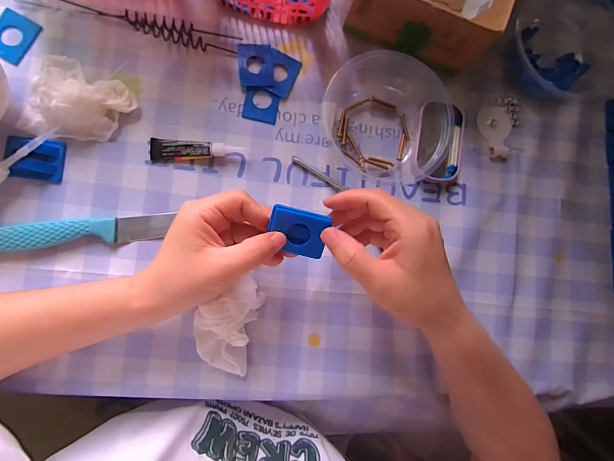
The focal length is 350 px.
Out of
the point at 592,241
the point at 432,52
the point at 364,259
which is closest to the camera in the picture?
the point at 364,259

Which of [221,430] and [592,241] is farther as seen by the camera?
[592,241]

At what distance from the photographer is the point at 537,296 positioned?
1.157ft

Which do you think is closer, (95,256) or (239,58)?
(95,256)

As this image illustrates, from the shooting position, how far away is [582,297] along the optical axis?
363 mm

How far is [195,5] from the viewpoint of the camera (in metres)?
0.325

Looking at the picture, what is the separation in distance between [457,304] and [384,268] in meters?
0.062

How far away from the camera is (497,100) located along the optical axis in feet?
1.190

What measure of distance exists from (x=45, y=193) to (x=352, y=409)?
34.8cm

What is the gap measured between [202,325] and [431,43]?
32.3 centimetres

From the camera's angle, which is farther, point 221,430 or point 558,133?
point 558,133

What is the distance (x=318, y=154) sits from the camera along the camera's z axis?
1.077ft

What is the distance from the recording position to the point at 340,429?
1.205 ft

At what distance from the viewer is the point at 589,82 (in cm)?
36.6

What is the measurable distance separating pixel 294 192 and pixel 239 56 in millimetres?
137

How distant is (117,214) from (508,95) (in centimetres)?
40.0

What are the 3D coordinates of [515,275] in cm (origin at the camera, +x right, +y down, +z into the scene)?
(20.9, 4.5, 35.2)

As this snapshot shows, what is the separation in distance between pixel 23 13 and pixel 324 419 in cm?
47.5

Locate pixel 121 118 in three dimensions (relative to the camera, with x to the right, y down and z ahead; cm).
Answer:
(-16.5, -9.9, 30.2)

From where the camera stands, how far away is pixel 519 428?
11.24 inches

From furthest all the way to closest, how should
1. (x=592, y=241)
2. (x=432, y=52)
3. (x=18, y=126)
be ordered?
1. (x=592, y=241)
2. (x=432, y=52)
3. (x=18, y=126)

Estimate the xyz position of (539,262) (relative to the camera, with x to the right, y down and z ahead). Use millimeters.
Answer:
(237, 33, 357)

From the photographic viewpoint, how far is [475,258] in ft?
1.141
